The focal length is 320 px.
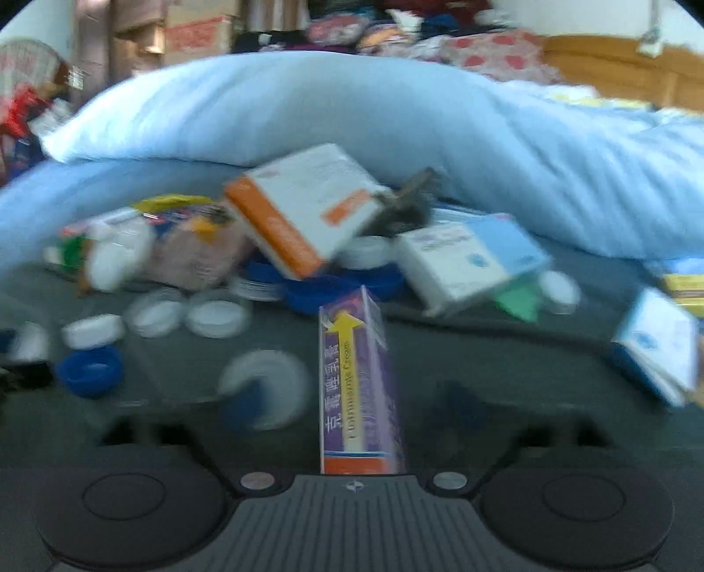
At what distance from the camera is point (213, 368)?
16.7 centimetres

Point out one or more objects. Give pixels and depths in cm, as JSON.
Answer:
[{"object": "purple carton", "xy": [359, 383], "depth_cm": 12.7}, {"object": "orange-and-white box", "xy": [304, 216], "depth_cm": 19.7}, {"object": "light blue duvet", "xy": [396, 115], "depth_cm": 36.4}, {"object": "pale round lid", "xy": [269, 387], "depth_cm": 15.9}]

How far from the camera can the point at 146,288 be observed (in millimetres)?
212

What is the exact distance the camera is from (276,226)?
183 mm

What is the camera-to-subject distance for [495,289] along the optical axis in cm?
21.6

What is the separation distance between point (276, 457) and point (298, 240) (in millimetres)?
120

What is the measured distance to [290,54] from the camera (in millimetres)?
452

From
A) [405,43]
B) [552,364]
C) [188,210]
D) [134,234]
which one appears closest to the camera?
[552,364]

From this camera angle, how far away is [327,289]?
20.4 centimetres

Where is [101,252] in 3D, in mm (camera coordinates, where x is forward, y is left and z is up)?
(207, 209, 45)

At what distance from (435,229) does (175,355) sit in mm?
194

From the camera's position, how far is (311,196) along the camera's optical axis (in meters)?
0.21

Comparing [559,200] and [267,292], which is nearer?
[267,292]

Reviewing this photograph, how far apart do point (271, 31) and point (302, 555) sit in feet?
6.22

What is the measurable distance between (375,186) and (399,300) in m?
0.11

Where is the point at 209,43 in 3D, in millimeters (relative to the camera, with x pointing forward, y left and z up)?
(1106, 725, 1312)

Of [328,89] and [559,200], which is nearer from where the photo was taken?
[559,200]

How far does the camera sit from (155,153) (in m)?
0.51
